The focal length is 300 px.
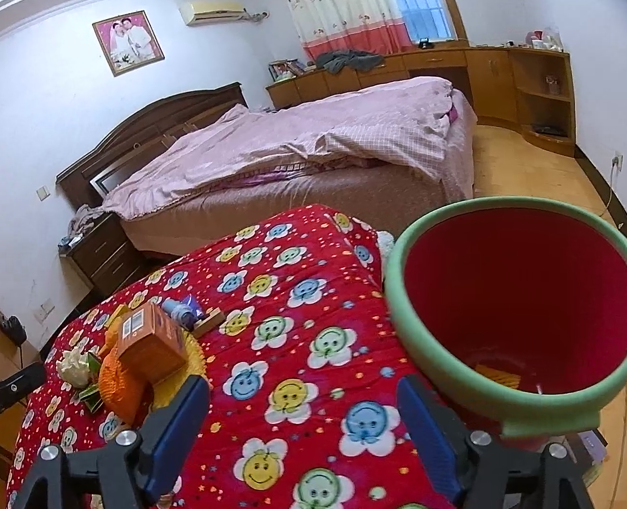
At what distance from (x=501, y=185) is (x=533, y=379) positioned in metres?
1.489

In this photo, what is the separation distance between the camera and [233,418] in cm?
18.9

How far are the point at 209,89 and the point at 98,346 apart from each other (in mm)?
3040

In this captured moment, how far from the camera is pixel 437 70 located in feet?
7.628

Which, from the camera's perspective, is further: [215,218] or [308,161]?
[215,218]

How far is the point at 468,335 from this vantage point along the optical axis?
36.7 cm

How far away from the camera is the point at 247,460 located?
0.158 metres

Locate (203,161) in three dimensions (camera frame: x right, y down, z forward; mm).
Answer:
(-612, -546, 1557)

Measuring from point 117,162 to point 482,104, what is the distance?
3.170m

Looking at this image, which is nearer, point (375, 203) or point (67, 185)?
point (375, 203)

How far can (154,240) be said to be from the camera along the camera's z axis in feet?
5.121

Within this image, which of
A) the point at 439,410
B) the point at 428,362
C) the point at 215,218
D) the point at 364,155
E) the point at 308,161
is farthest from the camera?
the point at 215,218

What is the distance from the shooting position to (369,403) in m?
0.170

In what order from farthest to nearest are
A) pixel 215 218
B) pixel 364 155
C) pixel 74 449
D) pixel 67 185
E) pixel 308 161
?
pixel 67 185, pixel 215 218, pixel 308 161, pixel 364 155, pixel 74 449

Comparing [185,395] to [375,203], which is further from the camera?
[375,203]

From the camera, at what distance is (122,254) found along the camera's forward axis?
5.564 feet

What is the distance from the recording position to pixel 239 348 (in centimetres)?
24.6

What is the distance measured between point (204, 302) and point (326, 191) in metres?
0.599

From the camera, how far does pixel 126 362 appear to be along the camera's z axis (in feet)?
0.648

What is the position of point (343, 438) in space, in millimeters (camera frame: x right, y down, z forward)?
(19, 110, 156)

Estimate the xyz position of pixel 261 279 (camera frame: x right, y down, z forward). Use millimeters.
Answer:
(-57, 27, 325)

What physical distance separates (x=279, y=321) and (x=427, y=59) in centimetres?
307.6

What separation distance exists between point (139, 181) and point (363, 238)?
6.346ft
